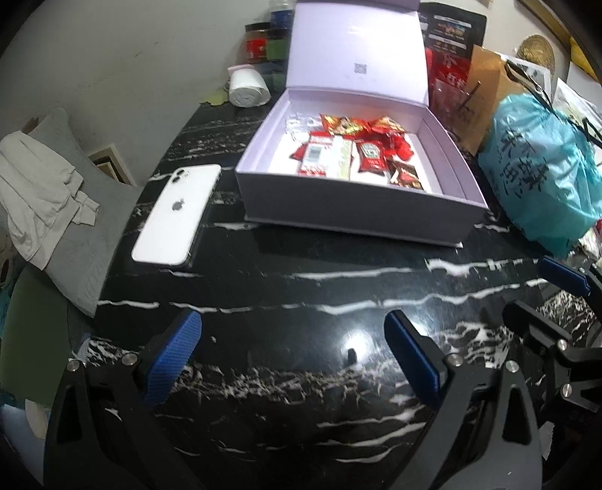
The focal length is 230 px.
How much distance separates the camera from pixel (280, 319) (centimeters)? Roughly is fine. 17
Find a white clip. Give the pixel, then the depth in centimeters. No white clip in view.
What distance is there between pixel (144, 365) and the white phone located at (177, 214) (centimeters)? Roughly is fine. 20
